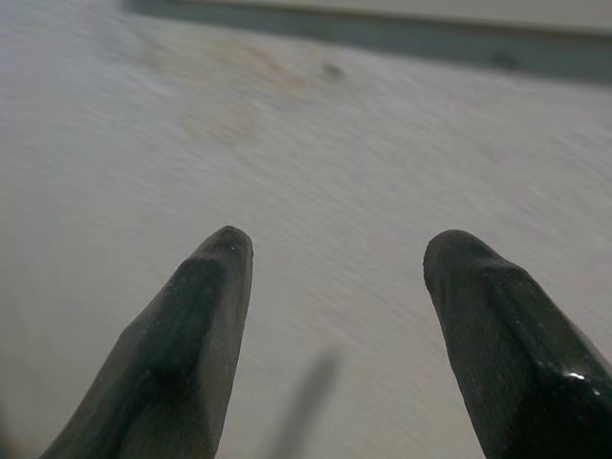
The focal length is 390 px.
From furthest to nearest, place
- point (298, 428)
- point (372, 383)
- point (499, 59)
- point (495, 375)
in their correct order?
point (298, 428), point (372, 383), point (499, 59), point (495, 375)

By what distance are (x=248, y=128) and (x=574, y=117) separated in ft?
0.380

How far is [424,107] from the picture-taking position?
0.132 metres

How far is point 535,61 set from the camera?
11.5 centimetres

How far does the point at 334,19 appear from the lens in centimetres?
13.4

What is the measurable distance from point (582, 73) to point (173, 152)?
16.1cm

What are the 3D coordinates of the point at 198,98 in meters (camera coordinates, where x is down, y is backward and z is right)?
(-0.054, -0.167, -0.046)

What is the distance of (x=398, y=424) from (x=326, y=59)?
184 millimetres

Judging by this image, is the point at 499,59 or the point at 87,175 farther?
the point at 87,175

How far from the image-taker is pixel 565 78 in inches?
4.48

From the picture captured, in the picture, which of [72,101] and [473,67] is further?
[72,101]

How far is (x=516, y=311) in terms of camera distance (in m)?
0.064

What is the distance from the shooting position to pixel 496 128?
0.125 m

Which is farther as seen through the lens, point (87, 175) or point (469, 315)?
point (87, 175)

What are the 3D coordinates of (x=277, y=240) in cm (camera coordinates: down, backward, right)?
(0.7, -18.2, -1.3)

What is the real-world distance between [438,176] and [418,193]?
0.010m

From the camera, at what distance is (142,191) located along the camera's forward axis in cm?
20.4

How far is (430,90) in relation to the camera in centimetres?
12.9

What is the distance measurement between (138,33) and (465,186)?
148 millimetres

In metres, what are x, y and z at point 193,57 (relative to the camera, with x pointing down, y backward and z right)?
(-0.069, -0.160, -0.047)

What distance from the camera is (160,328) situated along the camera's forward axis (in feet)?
0.199

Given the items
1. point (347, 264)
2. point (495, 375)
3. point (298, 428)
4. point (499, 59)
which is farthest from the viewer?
point (298, 428)

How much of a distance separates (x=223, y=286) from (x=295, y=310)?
131mm
